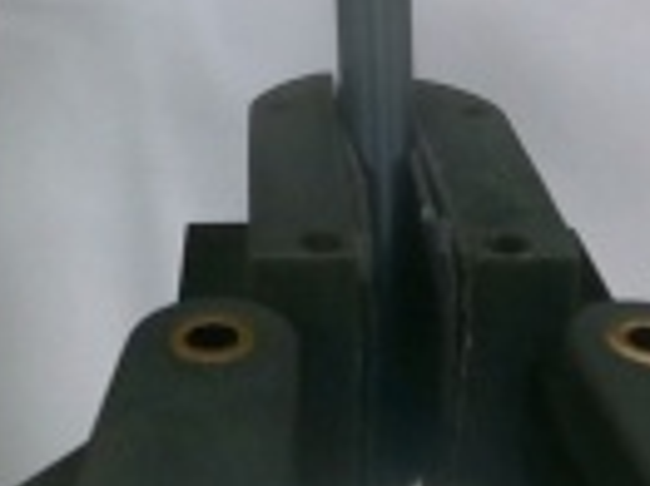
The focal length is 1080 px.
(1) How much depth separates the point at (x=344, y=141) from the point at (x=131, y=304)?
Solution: 172 mm
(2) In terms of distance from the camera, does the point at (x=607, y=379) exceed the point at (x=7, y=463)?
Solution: No
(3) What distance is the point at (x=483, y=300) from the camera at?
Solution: 79 mm
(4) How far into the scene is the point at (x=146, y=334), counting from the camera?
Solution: 73 mm
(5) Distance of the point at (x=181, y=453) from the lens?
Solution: 63 mm
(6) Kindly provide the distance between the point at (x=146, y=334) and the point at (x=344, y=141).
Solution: 32 mm
